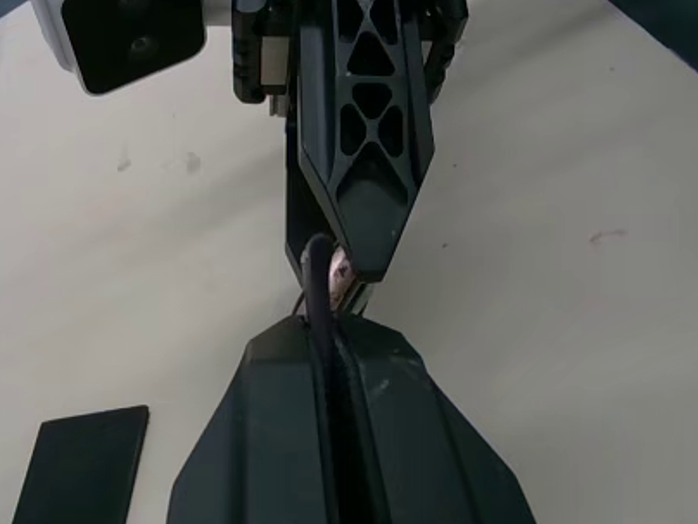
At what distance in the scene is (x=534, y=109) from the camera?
0.303 meters

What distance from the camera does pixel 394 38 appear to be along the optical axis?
15.5 cm

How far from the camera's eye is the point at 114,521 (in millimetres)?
249

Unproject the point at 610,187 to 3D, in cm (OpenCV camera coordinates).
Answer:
(9.6, -2.7, 26.2)

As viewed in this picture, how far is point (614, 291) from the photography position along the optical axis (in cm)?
23.4

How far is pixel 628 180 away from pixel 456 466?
0.221 meters

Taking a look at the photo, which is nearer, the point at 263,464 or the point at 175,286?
the point at 263,464

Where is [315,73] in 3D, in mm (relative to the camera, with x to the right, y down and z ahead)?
(-8, -42, 152)

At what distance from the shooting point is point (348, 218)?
13.6 cm

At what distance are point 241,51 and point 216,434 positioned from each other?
138mm

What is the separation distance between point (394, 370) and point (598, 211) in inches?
8.00

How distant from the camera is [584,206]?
0.260 meters

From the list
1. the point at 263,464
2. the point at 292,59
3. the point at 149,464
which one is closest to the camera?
the point at 263,464

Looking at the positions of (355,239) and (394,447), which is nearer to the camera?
(394,447)

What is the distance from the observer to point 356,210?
0.137 metres

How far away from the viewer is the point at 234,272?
31.1 centimetres

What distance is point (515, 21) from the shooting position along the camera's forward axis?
348 mm

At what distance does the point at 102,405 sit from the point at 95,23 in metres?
0.181

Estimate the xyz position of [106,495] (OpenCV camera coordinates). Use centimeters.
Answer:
(-9.7, 9.3, 25.9)

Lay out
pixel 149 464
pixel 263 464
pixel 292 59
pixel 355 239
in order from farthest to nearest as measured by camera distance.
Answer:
1. pixel 149 464
2. pixel 292 59
3. pixel 355 239
4. pixel 263 464

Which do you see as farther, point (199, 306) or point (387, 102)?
point (199, 306)

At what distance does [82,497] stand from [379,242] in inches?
7.85
